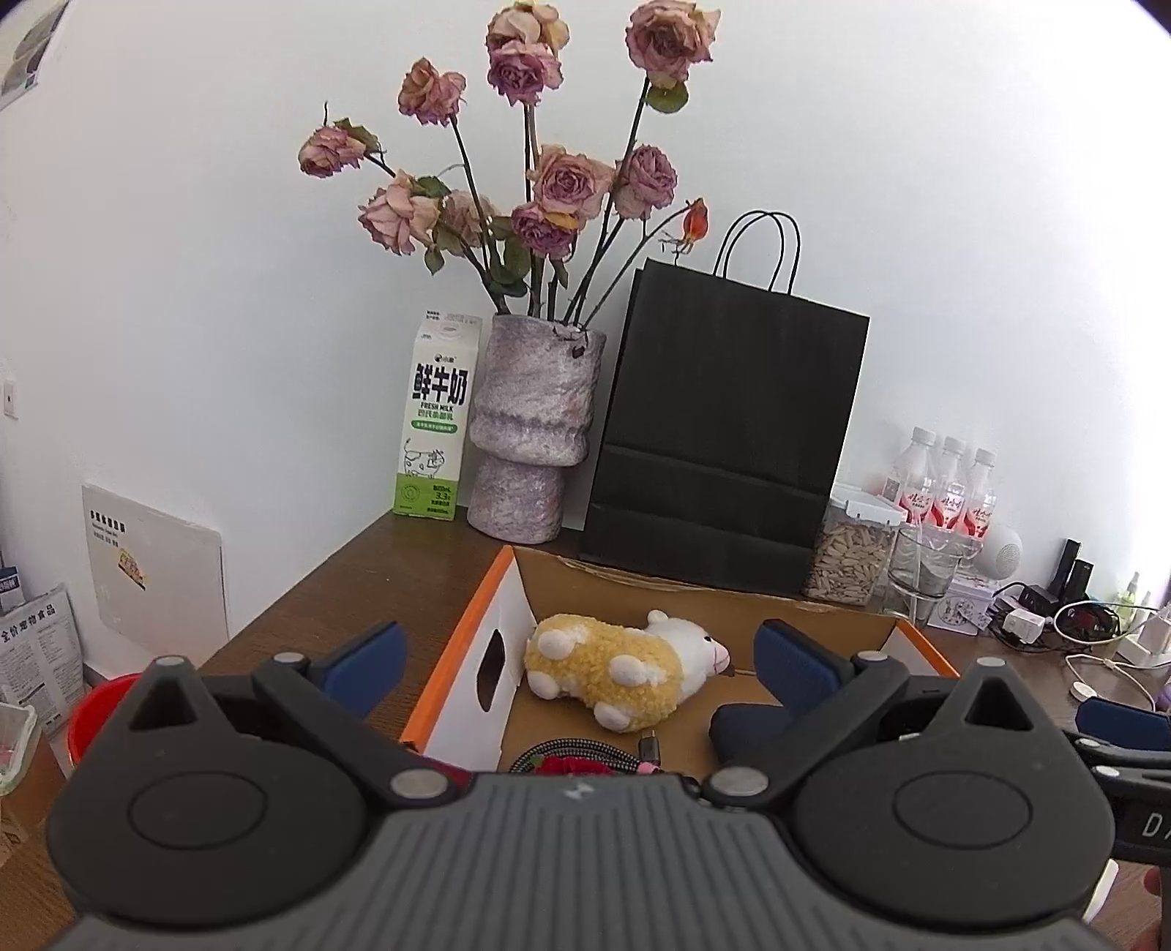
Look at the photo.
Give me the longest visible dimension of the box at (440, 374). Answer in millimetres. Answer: roughly 232 mm
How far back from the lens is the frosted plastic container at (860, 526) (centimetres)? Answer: roughly 56.9 cm
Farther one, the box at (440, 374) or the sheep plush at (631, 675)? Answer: the box
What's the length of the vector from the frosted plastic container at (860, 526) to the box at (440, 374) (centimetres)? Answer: roughly 50.2 cm
